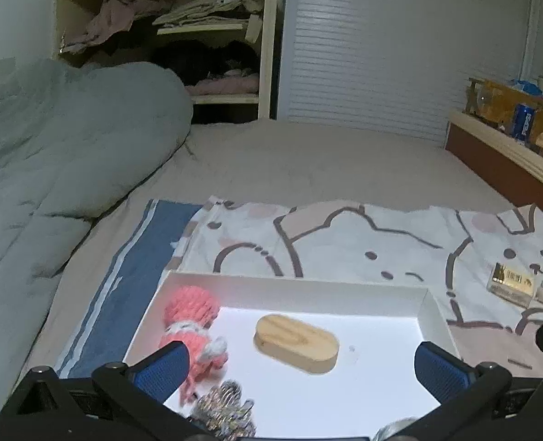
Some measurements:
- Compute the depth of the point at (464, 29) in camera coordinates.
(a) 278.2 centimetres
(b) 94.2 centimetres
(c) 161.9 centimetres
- b
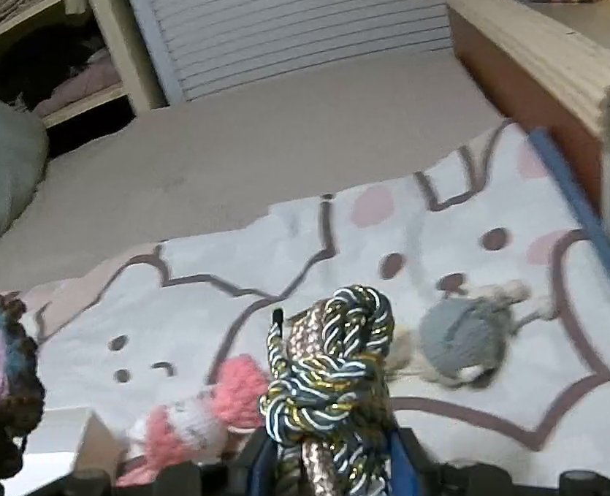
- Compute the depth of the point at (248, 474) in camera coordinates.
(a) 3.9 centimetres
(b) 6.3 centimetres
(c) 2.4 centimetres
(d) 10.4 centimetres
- d
